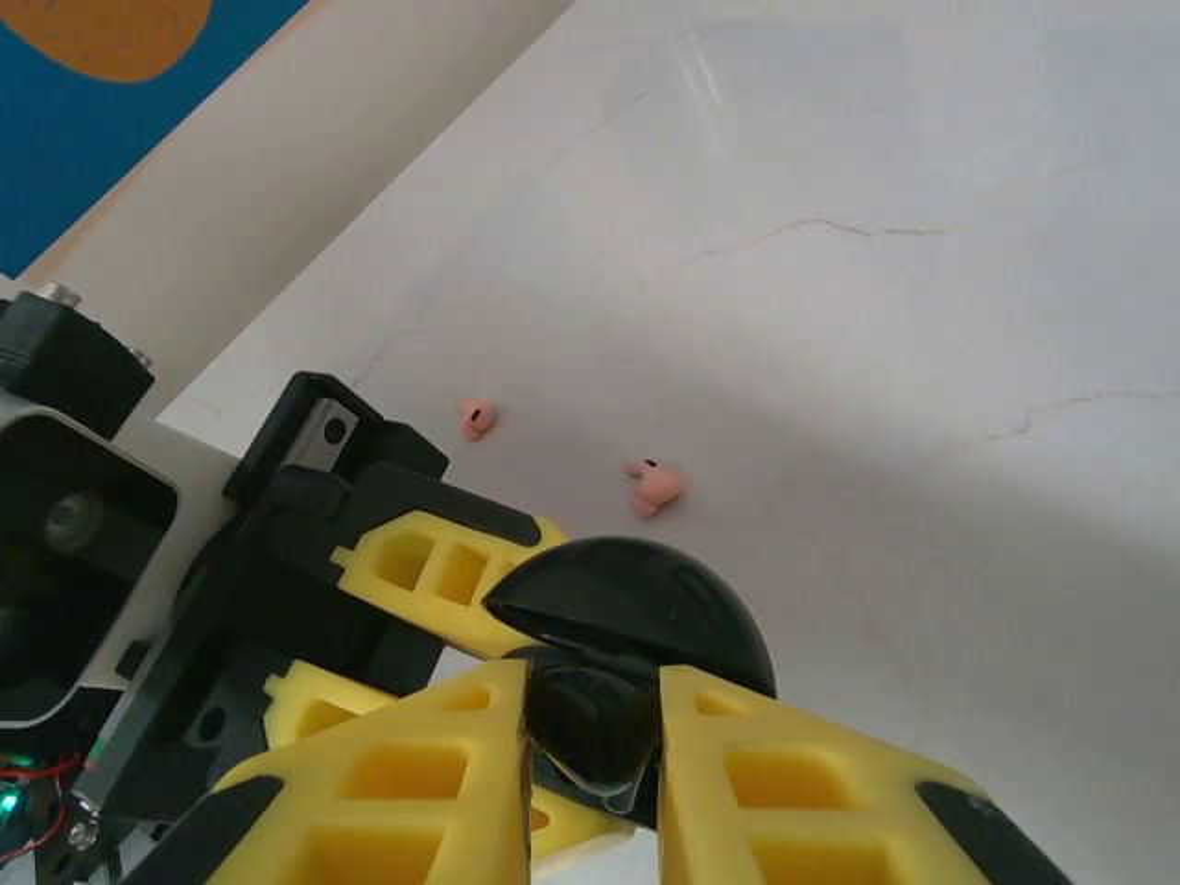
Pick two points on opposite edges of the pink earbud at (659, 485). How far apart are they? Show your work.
Actual size ≈ 2.1 cm
Opposite edges: (634, 490), (683, 482)
Apparent size = √((683 − 634)² + (490 − 482)²) = 50 px
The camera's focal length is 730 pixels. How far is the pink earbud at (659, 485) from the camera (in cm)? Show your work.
Depth = focal length × actual size ÷ apparent size = 730 × 2.1 ÷ 50 = 30.7 cm
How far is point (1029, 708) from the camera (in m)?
0.21
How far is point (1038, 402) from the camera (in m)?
0.25
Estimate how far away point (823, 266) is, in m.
0.34
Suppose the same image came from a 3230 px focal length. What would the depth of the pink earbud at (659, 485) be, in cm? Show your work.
Depth = focal length × actual size ÷ apparent size = 3230 × 2.1 ÷ 50 = 135.7 cm
